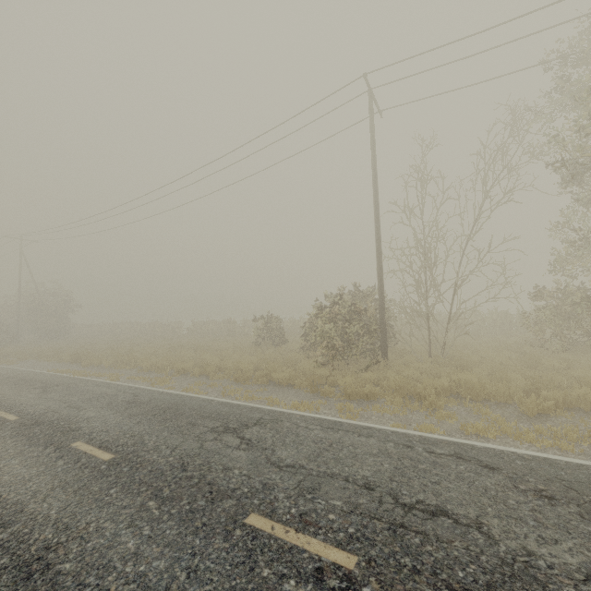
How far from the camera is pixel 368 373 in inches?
382

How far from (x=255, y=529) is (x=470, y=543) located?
2.52 meters

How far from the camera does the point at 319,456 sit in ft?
17.7

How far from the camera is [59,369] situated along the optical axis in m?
16.7

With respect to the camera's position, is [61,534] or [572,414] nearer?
[61,534]

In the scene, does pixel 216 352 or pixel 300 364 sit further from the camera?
pixel 216 352

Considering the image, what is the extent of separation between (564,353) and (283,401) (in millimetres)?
10949

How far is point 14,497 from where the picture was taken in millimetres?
4754

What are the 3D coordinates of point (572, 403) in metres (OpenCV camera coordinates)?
(6.96, 2.70, 7.41)

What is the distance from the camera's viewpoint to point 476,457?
513 centimetres

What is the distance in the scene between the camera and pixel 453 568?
304 centimetres

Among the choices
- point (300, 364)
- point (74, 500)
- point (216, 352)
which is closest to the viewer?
point (74, 500)

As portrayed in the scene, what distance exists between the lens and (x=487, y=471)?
15.4 feet

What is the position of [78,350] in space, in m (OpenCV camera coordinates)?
(-16.37, 4.15, 22.34)

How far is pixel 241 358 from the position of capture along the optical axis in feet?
51.8

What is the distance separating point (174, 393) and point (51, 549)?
659cm

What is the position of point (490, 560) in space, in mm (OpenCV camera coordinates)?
(2050, 2787, 3102)

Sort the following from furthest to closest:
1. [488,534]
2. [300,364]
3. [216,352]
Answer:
[216,352], [300,364], [488,534]

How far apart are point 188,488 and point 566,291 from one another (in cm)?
1536

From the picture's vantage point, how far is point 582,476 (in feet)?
14.6

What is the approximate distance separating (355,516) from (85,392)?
10899mm

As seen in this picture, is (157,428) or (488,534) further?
(157,428)
